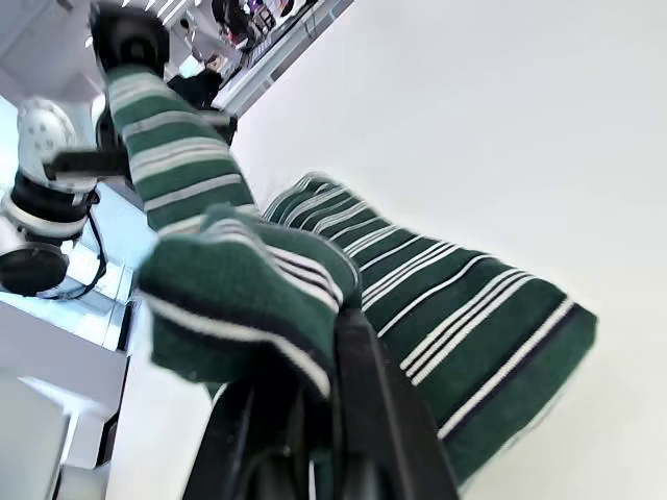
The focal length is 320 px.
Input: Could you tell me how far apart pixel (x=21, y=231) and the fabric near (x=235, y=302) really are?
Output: 0.386 metres
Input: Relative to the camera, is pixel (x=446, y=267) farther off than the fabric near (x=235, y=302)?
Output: yes
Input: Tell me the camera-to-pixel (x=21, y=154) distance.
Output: 0.277 metres
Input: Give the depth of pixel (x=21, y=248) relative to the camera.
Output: 0.308 metres
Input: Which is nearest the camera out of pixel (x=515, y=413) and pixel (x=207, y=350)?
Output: pixel (x=207, y=350)
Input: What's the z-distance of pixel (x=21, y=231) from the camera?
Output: 0.310 metres
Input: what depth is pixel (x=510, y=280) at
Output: 0.110 metres
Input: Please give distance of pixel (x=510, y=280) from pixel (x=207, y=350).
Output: 0.100 metres
